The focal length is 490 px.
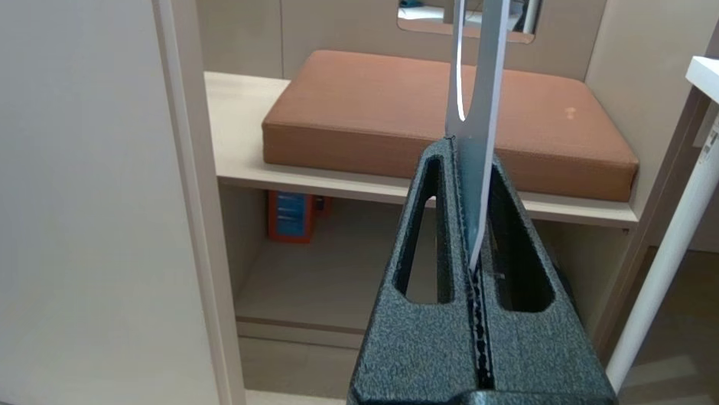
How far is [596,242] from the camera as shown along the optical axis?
3.363ft

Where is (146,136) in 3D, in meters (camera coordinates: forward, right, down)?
(0.571, -0.234, -0.073)

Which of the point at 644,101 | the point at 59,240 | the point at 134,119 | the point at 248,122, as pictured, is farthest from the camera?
the point at 248,122

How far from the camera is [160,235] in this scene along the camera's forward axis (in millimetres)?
651

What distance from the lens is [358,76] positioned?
1.098m

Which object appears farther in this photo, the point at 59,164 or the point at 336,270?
the point at 336,270

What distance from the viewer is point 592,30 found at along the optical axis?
3.773 ft

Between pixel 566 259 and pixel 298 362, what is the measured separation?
0.690 meters

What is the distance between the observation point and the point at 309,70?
1.116 meters

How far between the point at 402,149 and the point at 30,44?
1.807 feet

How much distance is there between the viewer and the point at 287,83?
1.303 meters

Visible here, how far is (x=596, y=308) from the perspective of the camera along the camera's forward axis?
1000 mm

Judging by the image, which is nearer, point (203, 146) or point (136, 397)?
point (203, 146)

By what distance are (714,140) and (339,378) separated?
82.5 cm

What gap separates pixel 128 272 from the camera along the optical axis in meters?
0.710

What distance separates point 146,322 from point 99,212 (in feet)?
0.624

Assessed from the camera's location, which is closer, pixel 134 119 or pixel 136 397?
pixel 134 119

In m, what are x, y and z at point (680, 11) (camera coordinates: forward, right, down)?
(0.756, 0.532, -0.316)

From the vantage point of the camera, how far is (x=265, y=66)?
1.307m

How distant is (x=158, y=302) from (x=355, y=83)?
585 millimetres

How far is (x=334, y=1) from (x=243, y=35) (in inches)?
9.92

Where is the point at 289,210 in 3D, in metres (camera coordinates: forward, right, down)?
(1.250, -0.169, 0.021)

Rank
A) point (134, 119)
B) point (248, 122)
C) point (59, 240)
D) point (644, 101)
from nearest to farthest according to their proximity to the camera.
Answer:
point (134, 119), point (59, 240), point (644, 101), point (248, 122)
